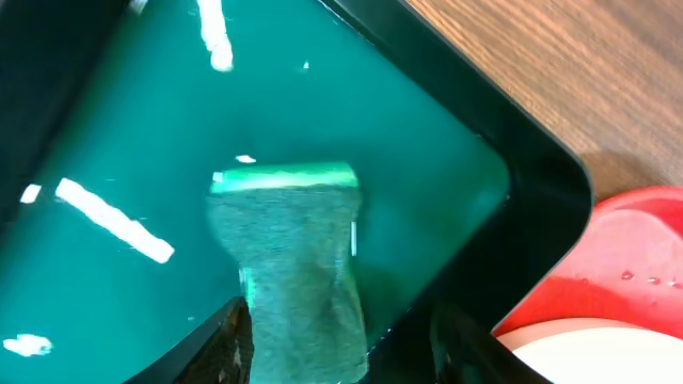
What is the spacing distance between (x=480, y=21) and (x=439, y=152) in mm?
56

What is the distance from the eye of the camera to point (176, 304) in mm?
166

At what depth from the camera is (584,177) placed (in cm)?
11.7

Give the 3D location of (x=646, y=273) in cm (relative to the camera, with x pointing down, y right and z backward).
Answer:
(4.2, 15.8, -17.8)

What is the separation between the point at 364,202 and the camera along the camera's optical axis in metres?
0.158

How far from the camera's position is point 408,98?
0.481 feet

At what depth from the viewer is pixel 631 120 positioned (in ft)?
0.519

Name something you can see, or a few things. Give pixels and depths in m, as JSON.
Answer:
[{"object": "grey-green sponge", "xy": [288, 234], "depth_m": 0.131}]

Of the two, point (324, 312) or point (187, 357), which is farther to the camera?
point (324, 312)

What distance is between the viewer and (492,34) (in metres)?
0.144

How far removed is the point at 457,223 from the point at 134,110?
0.148 meters

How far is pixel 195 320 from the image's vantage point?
0.169 m

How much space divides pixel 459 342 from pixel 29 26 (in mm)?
153

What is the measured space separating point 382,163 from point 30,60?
13.2cm

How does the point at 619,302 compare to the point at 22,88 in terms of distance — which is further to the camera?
the point at 619,302

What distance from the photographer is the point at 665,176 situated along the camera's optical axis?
0.167 metres

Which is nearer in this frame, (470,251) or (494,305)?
(494,305)

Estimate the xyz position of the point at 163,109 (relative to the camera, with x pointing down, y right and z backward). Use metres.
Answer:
(-0.034, -0.073, -0.141)
